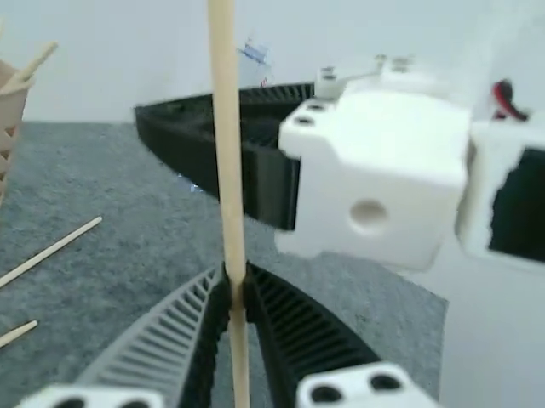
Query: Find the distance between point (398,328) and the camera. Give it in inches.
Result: Roughly 16.6 inches.
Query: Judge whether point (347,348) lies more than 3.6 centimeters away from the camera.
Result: yes
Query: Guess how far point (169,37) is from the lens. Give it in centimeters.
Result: It's about 66.2 centimeters away.
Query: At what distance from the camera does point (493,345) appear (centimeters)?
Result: 75.7 centimeters.
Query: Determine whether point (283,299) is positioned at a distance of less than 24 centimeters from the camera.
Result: yes
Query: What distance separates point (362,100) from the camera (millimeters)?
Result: 135 millimeters or so.
